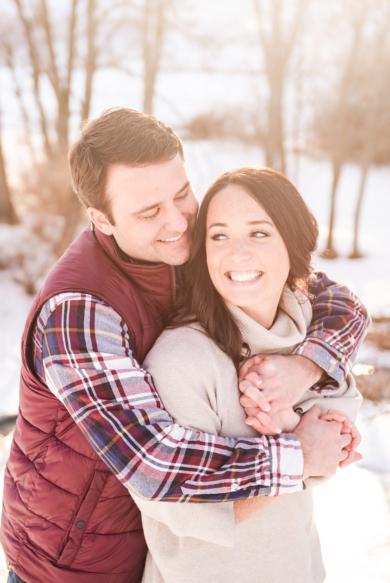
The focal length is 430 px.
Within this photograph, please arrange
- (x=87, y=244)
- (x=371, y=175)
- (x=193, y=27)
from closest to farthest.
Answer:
(x=87, y=244)
(x=193, y=27)
(x=371, y=175)

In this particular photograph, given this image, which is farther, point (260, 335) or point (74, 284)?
point (260, 335)

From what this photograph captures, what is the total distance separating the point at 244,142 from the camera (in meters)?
17.7

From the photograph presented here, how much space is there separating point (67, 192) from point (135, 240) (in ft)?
22.7

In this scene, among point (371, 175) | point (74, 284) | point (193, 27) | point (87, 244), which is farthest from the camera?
point (371, 175)

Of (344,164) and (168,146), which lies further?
(344,164)

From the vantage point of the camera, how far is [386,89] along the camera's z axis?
1826 cm

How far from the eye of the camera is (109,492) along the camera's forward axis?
4.88 ft

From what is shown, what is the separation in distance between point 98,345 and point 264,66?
940 cm

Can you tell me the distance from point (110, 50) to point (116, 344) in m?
12.2

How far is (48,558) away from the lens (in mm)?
1507

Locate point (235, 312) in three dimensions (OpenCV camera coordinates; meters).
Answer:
(0.15, 0.08, 1.65)

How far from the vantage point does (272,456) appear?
4.31 ft

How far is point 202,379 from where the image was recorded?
1.40m

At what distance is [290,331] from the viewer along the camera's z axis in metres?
1.76

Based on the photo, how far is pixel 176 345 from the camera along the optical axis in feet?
4.70

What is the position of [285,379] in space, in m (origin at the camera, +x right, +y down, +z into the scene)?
(0.32, 0.31, 1.53)

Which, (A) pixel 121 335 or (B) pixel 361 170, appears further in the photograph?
(B) pixel 361 170

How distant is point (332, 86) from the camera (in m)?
16.8

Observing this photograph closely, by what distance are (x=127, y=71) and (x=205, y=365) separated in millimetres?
7850

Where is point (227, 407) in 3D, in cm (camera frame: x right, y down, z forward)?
(11, 39, 146)

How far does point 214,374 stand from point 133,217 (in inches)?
27.6

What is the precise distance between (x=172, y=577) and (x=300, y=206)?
1.38 m
